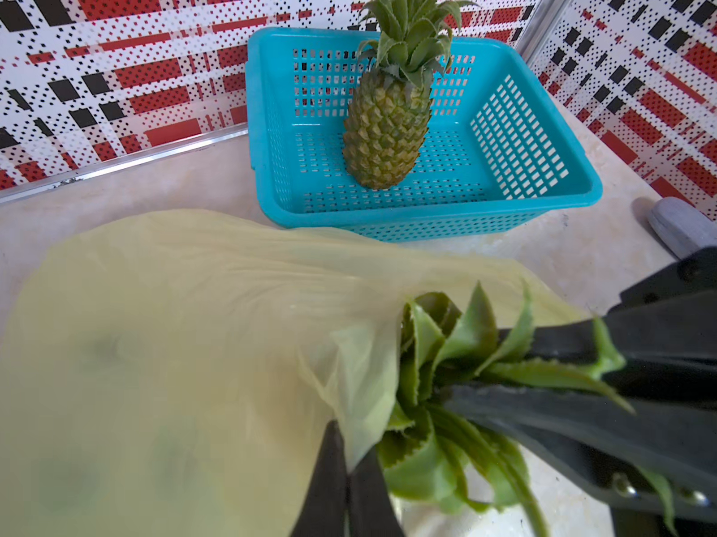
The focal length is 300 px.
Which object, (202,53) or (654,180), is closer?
(202,53)

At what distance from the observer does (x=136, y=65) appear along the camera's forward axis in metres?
0.326

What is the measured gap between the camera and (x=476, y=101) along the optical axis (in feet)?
1.524

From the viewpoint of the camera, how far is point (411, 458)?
107 mm

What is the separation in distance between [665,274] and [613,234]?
1.351ft

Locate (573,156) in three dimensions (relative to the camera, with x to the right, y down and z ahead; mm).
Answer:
(239, -118, 349)

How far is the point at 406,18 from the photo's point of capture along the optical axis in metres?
0.260

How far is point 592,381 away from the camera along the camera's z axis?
8.9 centimetres

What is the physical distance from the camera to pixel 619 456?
8.7cm

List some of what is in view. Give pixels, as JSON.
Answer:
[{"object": "teal mesh basket", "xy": [421, 219]}, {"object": "yellow-green plastic bag", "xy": [170, 353]}]

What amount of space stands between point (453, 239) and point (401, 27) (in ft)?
0.741

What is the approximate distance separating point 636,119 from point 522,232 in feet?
1.158

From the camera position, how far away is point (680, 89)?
0.493 metres

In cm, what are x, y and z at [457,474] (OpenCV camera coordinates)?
(3.6, 7.1, 11.4)

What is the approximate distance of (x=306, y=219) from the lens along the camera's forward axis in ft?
0.797

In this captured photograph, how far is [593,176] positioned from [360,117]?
0.835 ft

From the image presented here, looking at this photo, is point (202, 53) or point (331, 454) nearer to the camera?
point (331, 454)
